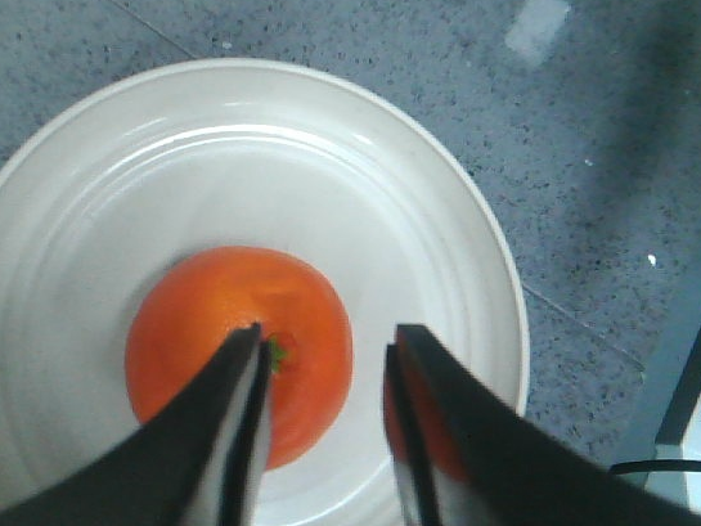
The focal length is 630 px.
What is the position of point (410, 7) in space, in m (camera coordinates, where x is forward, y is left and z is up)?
(0.288, -0.028, 0.119)

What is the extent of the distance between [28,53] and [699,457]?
1.391ft

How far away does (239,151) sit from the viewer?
0.809 feet

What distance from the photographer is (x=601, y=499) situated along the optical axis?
66 mm

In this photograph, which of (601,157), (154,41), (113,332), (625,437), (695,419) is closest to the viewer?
(113,332)

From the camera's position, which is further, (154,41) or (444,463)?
(154,41)

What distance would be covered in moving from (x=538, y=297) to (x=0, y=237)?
8.28 inches

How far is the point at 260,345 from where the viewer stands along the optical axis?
0.380 feet

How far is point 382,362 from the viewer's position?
253 mm

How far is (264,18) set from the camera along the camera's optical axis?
26.7 cm

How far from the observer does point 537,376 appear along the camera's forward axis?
271 mm

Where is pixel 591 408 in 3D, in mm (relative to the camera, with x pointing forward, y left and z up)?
(275, -100, -60)

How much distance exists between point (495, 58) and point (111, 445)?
0.760 ft

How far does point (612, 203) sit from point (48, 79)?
0.818 ft

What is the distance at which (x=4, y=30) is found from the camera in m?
0.235

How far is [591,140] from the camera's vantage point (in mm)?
301

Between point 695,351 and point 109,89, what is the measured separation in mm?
398

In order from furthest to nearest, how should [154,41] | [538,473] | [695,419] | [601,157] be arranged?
[695,419] → [601,157] → [154,41] → [538,473]

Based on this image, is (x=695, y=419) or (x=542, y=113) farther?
(x=695, y=419)

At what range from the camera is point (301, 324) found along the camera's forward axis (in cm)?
18.8

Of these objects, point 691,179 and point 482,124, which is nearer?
point 482,124

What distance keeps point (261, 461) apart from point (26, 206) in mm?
139

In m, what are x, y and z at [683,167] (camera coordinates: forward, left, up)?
(0.313, -0.162, 0.047)
